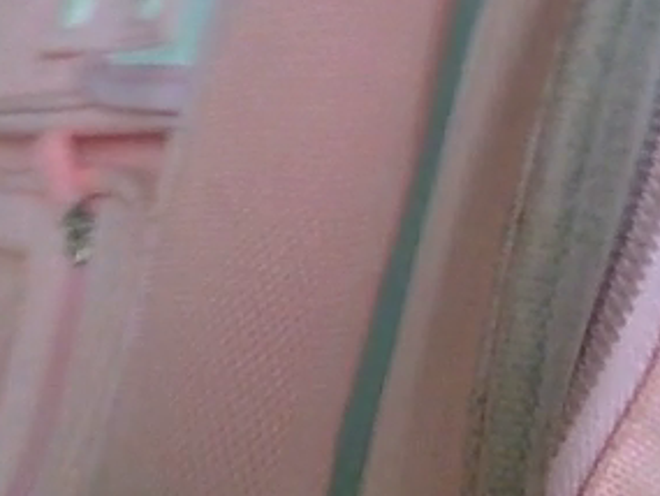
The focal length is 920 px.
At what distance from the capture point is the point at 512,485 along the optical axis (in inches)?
3.20

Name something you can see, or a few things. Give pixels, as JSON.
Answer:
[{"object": "bag", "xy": [295, 154]}]

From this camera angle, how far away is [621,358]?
0.313 feet

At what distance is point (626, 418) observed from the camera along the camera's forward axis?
96 mm

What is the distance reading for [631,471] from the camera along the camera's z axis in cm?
9.5
